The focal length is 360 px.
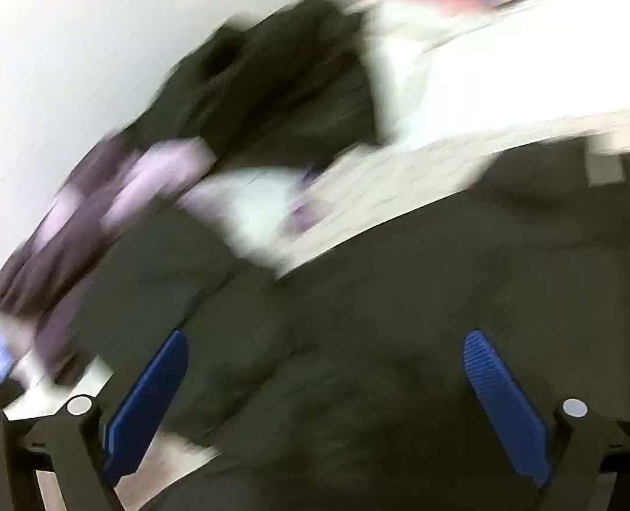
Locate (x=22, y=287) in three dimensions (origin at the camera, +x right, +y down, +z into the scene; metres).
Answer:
(-0.329, 0.043, 0.305)

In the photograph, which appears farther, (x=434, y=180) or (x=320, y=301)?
(x=434, y=180)

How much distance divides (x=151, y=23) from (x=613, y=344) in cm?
92.0

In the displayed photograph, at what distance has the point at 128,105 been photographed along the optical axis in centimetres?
62.9

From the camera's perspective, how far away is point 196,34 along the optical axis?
704 millimetres

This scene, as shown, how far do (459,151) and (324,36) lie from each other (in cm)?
26.3

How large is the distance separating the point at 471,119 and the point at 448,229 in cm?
25.5

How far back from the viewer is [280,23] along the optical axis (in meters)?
0.419

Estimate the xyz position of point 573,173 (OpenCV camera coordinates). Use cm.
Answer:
(21.0, -6.2, 23.2)

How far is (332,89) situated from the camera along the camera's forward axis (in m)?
0.514

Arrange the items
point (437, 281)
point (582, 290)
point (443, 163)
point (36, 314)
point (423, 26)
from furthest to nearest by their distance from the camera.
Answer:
point (423, 26) > point (443, 163) > point (36, 314) > point (437, 281) > point (582, 290)

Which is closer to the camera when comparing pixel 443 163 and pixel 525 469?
pixel 525 469

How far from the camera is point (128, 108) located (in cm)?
63.1

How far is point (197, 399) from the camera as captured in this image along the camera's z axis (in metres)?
0.264

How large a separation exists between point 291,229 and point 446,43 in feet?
1.421

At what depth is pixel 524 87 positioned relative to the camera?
1.286 ft

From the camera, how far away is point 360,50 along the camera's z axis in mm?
533

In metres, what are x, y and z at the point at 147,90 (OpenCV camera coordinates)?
(-0.362, -0.346, 0.653)

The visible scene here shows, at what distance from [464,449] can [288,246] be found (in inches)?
13.58

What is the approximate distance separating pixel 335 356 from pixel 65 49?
74.8 centimetres

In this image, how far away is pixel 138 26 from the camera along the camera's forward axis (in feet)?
1.991

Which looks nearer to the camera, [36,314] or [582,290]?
[582,290]

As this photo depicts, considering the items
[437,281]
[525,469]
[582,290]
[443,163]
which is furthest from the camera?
[443,163]
